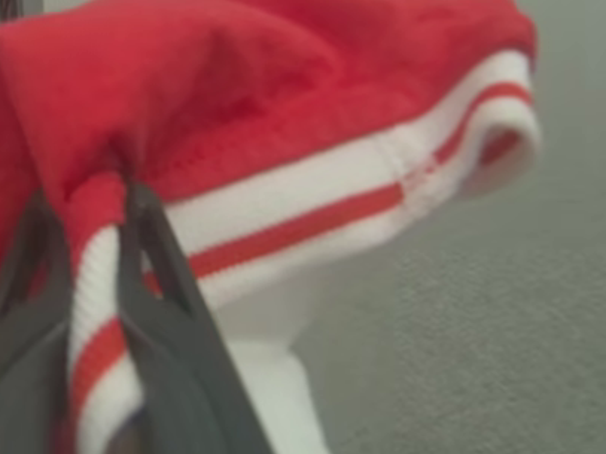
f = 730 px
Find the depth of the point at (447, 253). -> approximately 0.40 meters
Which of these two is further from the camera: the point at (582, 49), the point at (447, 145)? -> the point at (582, 49)
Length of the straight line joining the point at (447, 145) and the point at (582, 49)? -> approximately 0.93 meters
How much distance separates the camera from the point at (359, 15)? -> approximately 0.12 meters
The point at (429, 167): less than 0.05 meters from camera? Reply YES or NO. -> NO
